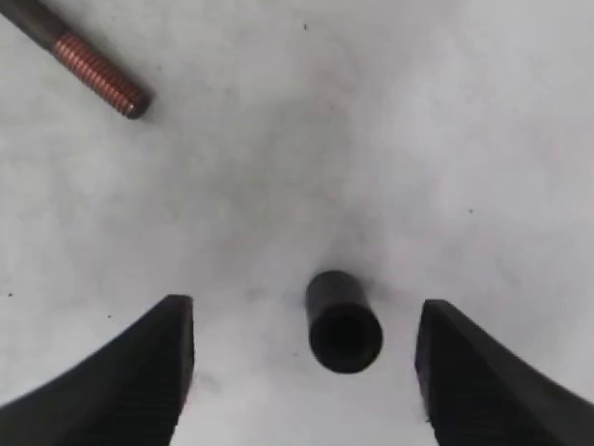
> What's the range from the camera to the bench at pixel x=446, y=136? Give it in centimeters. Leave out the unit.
14.2
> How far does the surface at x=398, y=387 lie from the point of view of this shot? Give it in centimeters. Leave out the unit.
15.1
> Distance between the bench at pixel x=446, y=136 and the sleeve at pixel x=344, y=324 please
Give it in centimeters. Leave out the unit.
6.4
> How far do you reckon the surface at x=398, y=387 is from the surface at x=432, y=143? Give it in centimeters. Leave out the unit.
7.6
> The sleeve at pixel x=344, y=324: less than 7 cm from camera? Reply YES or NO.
NO
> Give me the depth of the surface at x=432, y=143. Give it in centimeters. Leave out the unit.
14.2
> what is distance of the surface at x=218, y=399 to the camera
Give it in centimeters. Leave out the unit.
15.1
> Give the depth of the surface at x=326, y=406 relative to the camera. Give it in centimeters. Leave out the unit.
15.2
